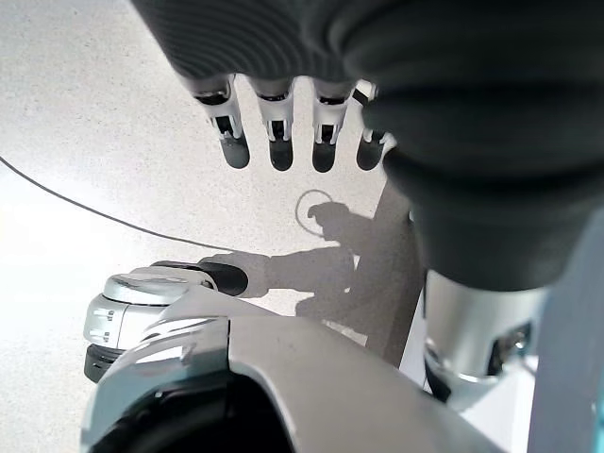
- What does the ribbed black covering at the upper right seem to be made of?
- Rubber or soft plastic
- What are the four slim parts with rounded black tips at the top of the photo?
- Robot fingers
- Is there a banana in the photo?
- No, there is no banana in view.
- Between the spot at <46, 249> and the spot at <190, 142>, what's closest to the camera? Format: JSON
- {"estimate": "spot at <46, 249>"}
